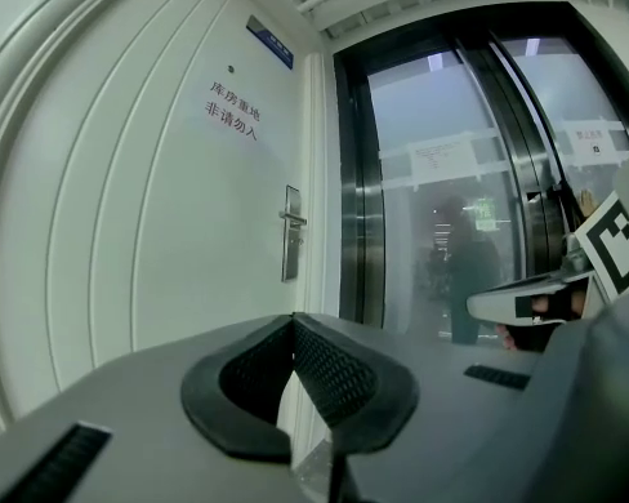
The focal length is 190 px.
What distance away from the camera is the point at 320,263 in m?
0.76

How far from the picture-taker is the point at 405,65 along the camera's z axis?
35.63 inches

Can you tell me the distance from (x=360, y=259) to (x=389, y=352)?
0.95 metres

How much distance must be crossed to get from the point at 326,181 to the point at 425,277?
0.64 m

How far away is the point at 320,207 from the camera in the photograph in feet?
2.48

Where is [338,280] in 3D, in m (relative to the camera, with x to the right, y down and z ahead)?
(0.113, 0.138, 0.935)

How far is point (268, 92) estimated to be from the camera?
548 millimetres

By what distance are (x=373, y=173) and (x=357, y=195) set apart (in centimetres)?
16.7

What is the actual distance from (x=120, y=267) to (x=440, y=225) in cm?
112.4

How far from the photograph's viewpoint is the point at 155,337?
1.042ft

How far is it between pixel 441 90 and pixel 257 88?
41.37 inches

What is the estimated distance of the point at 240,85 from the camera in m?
0.45

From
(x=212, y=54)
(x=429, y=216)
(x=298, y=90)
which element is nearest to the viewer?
(x=212, y=54)

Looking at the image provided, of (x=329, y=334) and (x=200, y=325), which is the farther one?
(x=200, y=325)

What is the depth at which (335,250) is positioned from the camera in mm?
907

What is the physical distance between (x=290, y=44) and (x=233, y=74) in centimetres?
53.5

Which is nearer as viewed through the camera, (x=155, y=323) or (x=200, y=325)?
(x=155, y=323)

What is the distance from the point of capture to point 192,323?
39.0 cm

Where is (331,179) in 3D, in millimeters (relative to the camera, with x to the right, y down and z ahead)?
(86, -331, 868)

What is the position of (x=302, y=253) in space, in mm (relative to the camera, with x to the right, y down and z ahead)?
(-45, 8, 719)

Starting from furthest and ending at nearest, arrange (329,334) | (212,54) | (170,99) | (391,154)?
1. (391,154)
2. (212,54)
3. (170,99)
4. (329,334)

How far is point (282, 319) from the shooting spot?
10.6 cm

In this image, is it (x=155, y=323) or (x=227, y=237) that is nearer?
(x=155, y=323)
